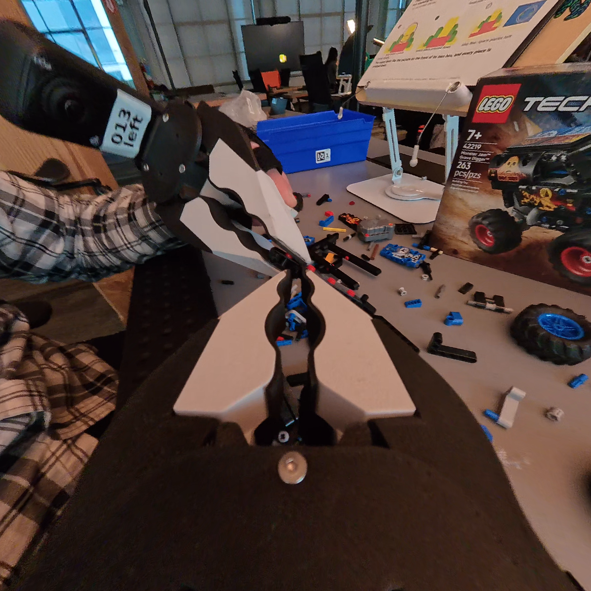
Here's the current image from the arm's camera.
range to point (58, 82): 4.9 inches
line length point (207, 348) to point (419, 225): 17.1 inches
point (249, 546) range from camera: 1.6 inches
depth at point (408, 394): 2.7 inches
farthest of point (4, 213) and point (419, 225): Point (419, 225)
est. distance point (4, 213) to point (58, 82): 9.5 inches
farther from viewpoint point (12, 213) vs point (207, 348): Point (12, 213)
